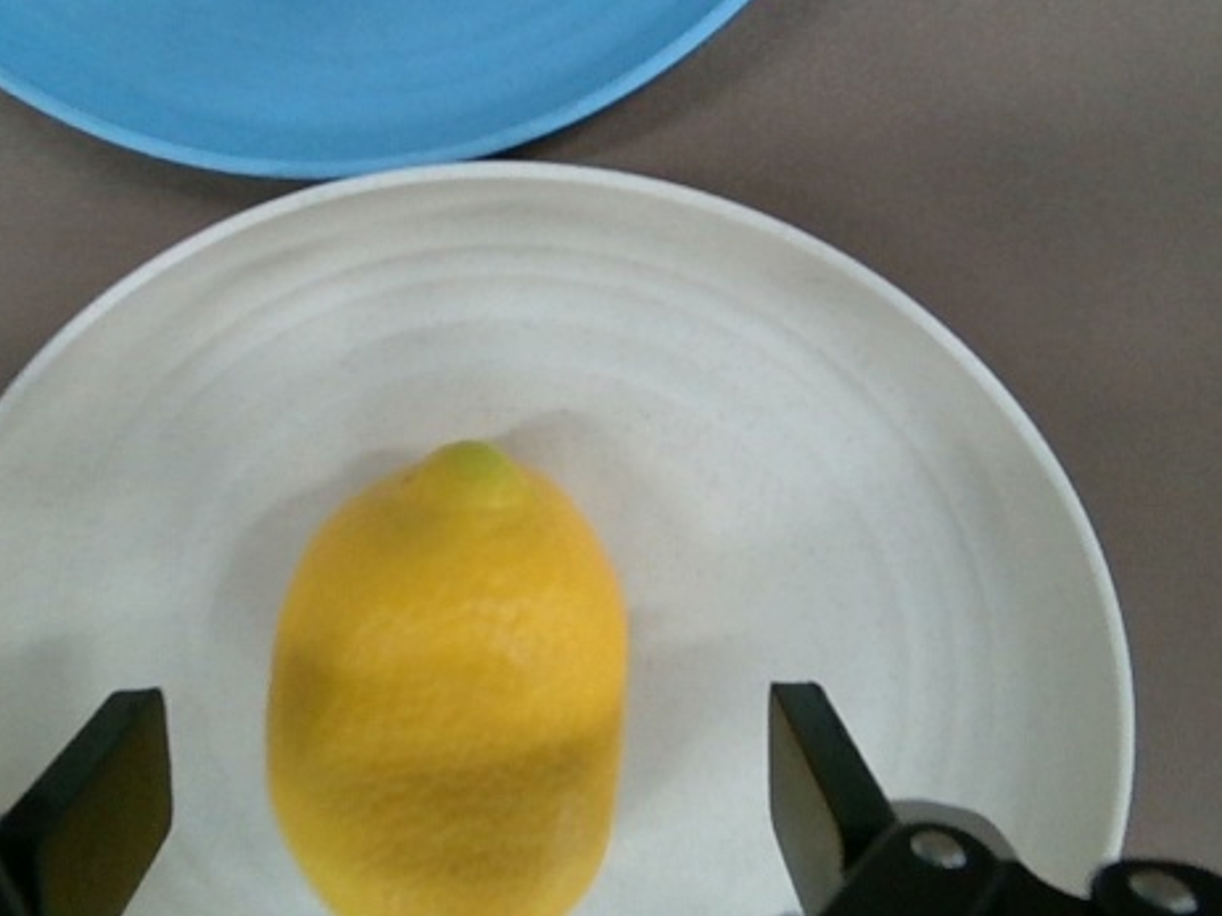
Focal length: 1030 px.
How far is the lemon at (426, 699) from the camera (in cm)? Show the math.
Real size ≈ 5.8 cm
Edges: (271, 692), (622, 710)
Size in the image = √((622 - 271)² + (710 - 692)²) = 351 px
Distance = focal length · real size / size in the image = 1030 · 5.8 / 351 = 17.0 cm
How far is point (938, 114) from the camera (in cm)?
18.7
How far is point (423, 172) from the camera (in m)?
0.16
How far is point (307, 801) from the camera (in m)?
0.16
